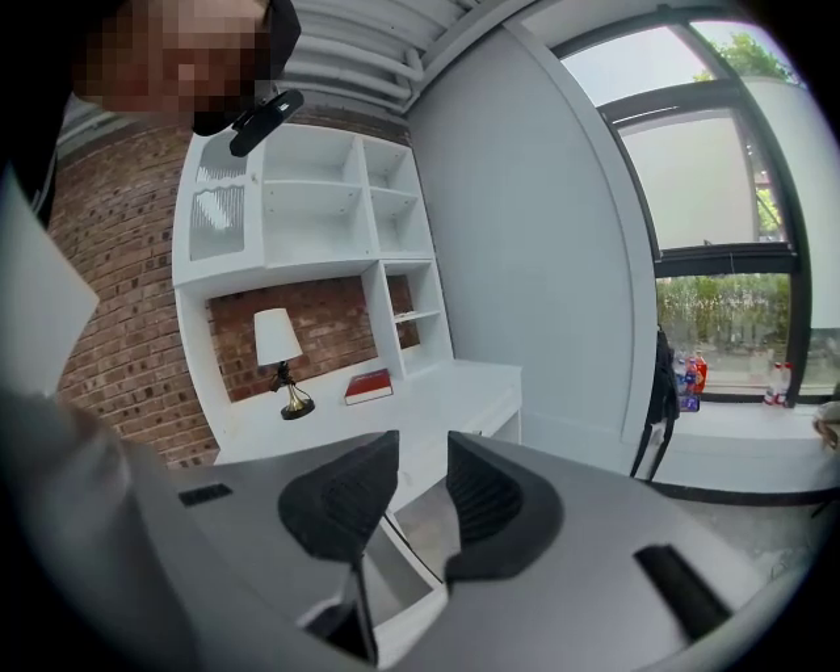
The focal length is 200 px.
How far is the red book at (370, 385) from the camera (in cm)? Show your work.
True size ≈ 17.5 cm
Edges: (346, 392), (390, 381)
Apparent size = √((390 − 346)² + (392 − 381)²) = 45 px
Depth = focal length × true size / apparent size = 200 × 17.5 / 45 = 77.8 cm
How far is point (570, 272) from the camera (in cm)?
71.8
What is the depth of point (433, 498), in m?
0.966
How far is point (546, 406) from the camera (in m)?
0.925
